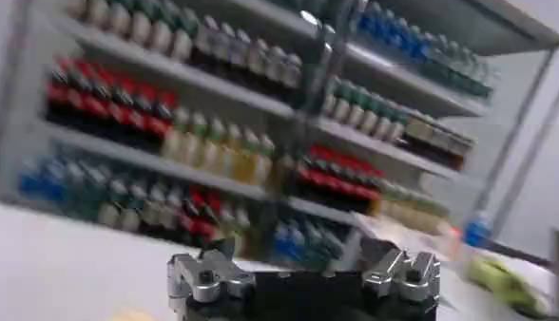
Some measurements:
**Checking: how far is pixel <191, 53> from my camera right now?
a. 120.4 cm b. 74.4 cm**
a.

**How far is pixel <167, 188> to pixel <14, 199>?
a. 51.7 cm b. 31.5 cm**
a.

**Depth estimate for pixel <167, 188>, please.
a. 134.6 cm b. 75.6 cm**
a.

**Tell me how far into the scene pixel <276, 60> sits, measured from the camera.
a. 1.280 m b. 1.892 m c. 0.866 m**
a.

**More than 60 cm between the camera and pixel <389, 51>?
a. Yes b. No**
a.

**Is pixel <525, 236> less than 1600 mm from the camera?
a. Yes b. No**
b.

